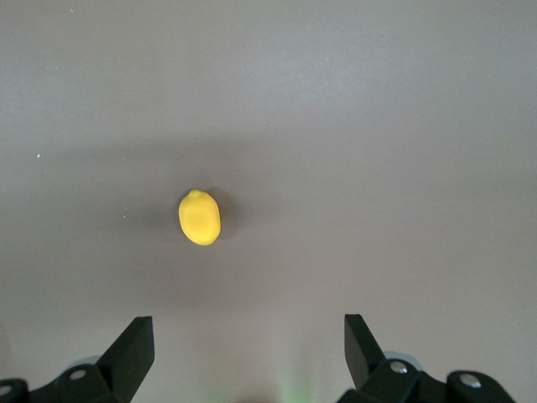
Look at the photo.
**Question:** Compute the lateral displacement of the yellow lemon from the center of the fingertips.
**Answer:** Roughly 0.093 m left for the yellow lemon.

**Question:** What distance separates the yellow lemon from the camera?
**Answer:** That's 0.482 m.

